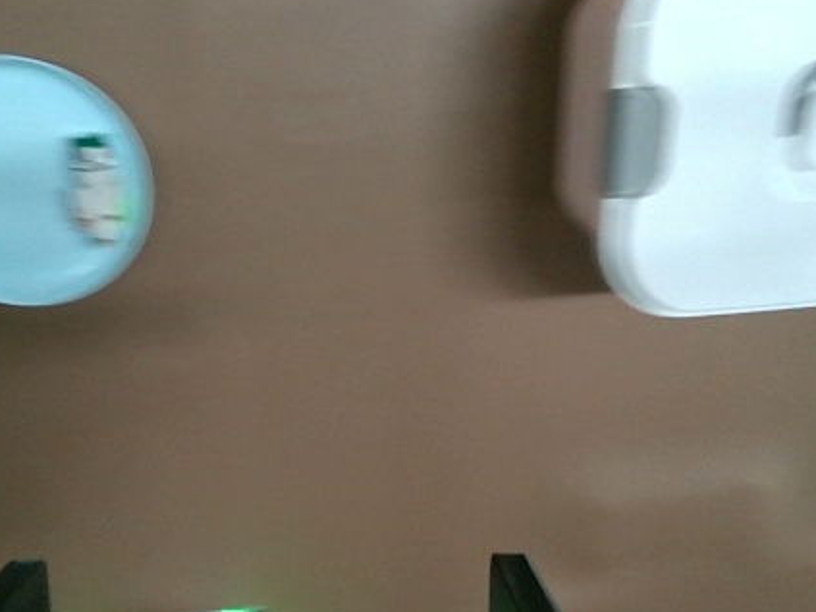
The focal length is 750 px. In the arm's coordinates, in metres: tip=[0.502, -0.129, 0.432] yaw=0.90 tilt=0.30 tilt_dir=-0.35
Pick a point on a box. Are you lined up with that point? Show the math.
Box: at (780, 111)
Spot straight below the gripper: (248, 164)
Gap right in the picture: about 0.317 m
Gap up in the picture: about 0.050 m
Picture right, in the arm's axes = (cos(yaw), sin(yaw)) = (cos(0.90), sin(0.90)) = (0.622, 0.783)
Picture up, in the arm's axes = (-sin(yaw), cos(yaw)) = (-0.783, 0.622)
Move = gap right * picture right + gap up * picture up = 0.317 * (0.622, 0.783) + 0.050 * (-0.783, 0.622) = (0.158, 0.279) m
New position = tip + move = (0.502, -0.129) + (0.158, 0.279) = (0.660, 0.150) m
Length of the move = sqrt(0.158^2 + 0.279^2) = 0.321 m
Lined up (within 0.02 m)? 0.321 >= 0.02, so no
